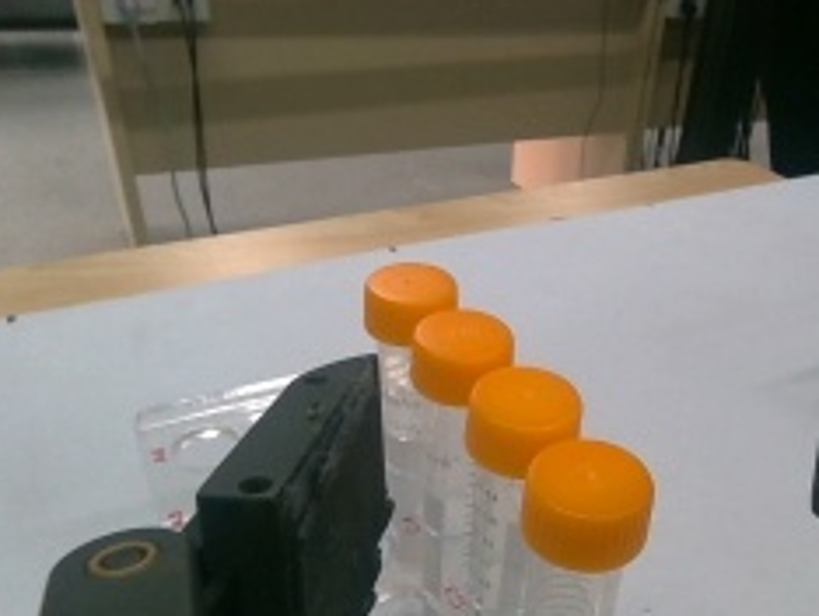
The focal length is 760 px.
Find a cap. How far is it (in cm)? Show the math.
Location: (589, 484)
Edge pixels: (588, 442), (588, 572)
Span in pixels = 572 - 442 = 130 px
Actual span: about 2.1 cm
Depth = focal length * actual span / span in pixels = 760 * 2.1 / 130 = 12.3 cm
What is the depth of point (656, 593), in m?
0.261
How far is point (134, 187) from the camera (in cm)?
144.3
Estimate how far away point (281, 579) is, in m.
0.072
